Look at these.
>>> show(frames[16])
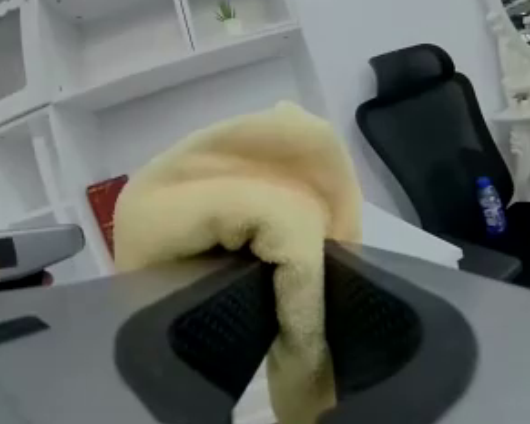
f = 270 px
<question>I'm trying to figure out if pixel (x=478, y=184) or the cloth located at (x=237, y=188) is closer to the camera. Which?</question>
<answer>cloth located at (x=237, y=188)</answer>
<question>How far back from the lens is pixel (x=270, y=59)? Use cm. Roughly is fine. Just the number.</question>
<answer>83</answer>
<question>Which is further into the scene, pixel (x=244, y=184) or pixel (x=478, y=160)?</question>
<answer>pixel (x=478, y=160)</answer>
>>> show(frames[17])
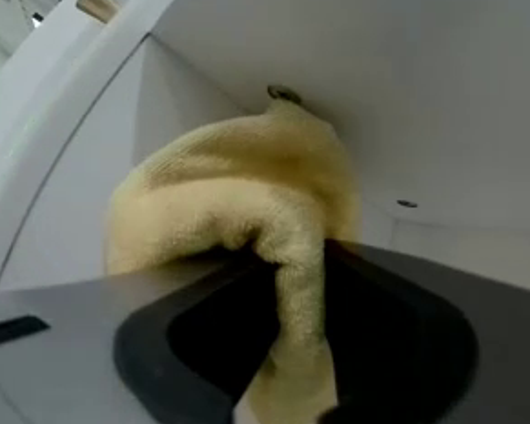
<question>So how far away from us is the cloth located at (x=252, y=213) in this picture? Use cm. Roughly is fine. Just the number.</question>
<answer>9</answer>
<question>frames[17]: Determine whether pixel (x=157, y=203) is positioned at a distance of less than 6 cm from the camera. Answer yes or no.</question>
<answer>no</answer>
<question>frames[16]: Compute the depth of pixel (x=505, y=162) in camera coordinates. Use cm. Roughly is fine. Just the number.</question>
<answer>78</answer>
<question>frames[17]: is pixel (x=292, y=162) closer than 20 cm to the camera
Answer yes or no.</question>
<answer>yes</answer>
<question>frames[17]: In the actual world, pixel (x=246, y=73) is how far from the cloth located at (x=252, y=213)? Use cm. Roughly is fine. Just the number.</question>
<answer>5</answer>
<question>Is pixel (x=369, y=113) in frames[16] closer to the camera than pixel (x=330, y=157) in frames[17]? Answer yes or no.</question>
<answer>no</answer>
